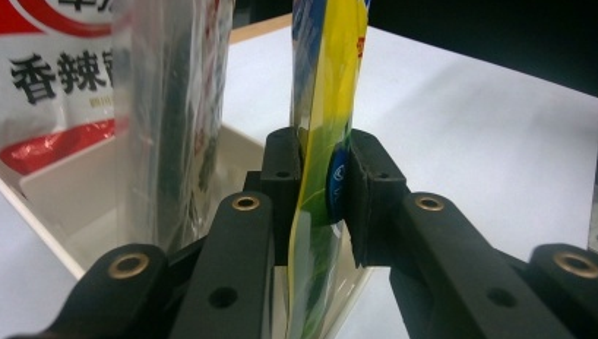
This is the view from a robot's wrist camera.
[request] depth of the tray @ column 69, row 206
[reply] 21.1 centimetres
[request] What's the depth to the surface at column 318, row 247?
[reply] 9.2 centimetres
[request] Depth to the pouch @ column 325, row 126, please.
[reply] 8.0 centimetres
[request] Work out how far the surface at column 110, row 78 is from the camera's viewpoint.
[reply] 22.1 centimetres
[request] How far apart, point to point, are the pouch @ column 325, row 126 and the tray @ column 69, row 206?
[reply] 21.1 centimetres
